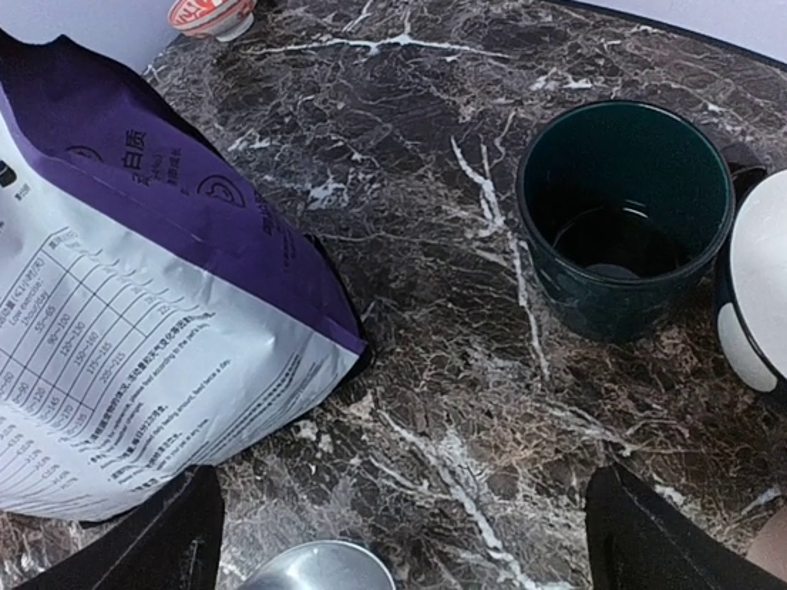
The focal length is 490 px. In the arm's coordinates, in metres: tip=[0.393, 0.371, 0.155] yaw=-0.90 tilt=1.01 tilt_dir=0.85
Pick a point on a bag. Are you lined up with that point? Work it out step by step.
Bag: at (151, 323)
Where the gripper would land if lowered vertically: (489, 504)
Offset right in the picture ≈ -0.092 m
Offset up in the picture ≈ 0.053 m
Picture right, in the arm's axes = (cos(yaw), sin(yaw)) = (cos(-0.90), sin(-0.90)) = (0.622, -0.783)
Picture up, in the arm's axes = (-sin(yaw), cos(yaw)) = (0.783, 0.622)
Move = offset right · picture right + offset up · picture up = -0.092 · (0.622, -0.783) + 0.053 · (0.783, 0.622) = (-0.016, 0.105) m
Goal = tip + move = (0.393, 0.371) + (-0.016, 0.105) = (0.377, 0.476) m
Length of the move = √((-0.016)² + 0.105²) = 0.106 m
Lined up (within 0.02 m)? 0.106 ≥ 0.02, so no
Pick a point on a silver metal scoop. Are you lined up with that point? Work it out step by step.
Silver metal scoop: at (325, 565)
Where the gripper would land if lowered vertically: (489, 504)
Offset right in the picture ≈ -0.060 m
Offset up in the picture ≈ -0.025 m
Picture right, in the arm's axes = (cos(yaw), sin(yaw)) = (cos(-0.90), sin(-0.90)) = (0.622, -0.783)
Picture up, in the arm's axes = (-sin(yaw), cos(yaw)) = (0.783, 0.622)
Move = offset right · picture right + offset up · picture up = -0.060 · (0.622, -0.783) + (-0.025) · (0.783, 0.622) = (-0.057, 0.031) m
Goal = tip + move = (0.393, 0.371) + (-0.057, 0.031) = (0.336, 0.402) m
Length of the move = √((-0.057)² + 0.031²) = 0.065 m
Lined up (within 0.02 m)? 0.065 ≥ 0.02, so no
